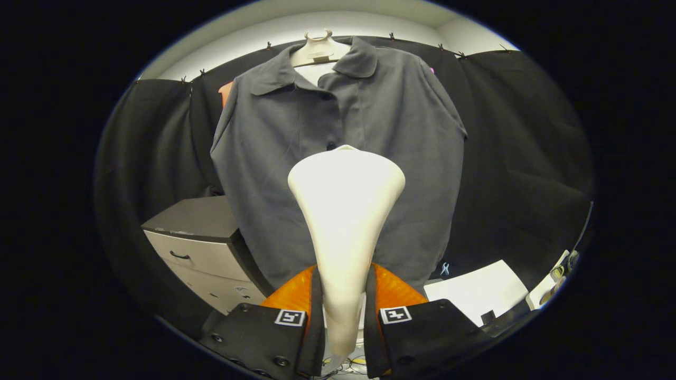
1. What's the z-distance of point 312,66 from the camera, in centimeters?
23.4 cm
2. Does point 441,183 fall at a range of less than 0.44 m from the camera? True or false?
true
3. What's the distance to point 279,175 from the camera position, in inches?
10.8 in
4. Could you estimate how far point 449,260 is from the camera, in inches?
41.2 in
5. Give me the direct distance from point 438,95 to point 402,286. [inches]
14.2 in
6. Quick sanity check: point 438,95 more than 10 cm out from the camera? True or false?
true
